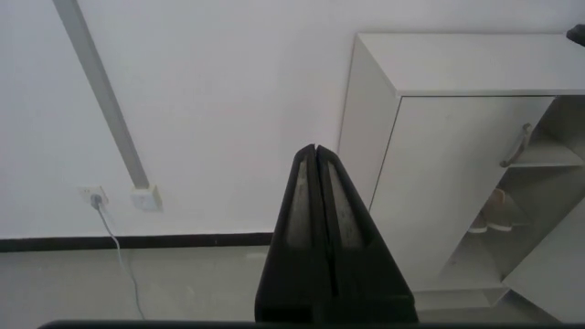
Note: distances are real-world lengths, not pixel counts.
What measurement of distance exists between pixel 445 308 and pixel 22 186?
4.899 ft

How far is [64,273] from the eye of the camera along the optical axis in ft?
3.64

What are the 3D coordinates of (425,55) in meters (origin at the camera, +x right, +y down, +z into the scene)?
(0.264, -0.223, 0.592)

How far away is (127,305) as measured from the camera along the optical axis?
1046mm

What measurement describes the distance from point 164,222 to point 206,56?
65.6 centimetres

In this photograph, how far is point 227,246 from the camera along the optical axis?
1.20 m

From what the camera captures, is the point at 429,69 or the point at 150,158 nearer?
the point at 429,69

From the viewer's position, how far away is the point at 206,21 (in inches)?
26.62

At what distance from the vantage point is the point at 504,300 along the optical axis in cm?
112.5

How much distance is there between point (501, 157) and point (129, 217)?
112.0 cm

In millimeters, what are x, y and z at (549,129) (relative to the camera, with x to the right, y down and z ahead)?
(705, -106, 821)

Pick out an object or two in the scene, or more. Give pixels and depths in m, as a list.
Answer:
- handle (517,144): 0.564 m
- cabinet (457,174): 0.606 m
- white panel (553,269): 0.853 m

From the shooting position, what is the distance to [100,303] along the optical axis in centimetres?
104.6

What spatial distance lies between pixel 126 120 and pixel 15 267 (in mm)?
812

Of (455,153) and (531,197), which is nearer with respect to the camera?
(455,153)

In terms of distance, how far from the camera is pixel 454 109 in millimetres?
497

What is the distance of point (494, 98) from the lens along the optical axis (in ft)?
1.62

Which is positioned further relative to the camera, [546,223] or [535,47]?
[546,223]
